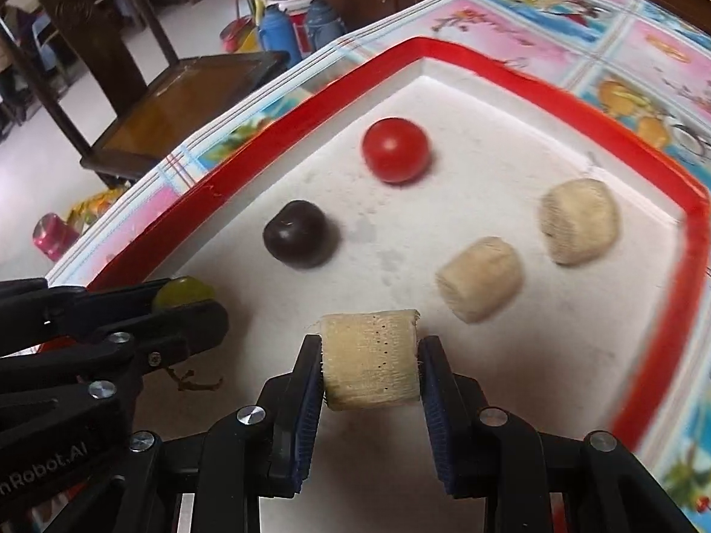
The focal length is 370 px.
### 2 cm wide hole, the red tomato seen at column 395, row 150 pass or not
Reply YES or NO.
NO

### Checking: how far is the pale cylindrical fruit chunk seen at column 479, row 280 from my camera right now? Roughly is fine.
approximately 13 cm

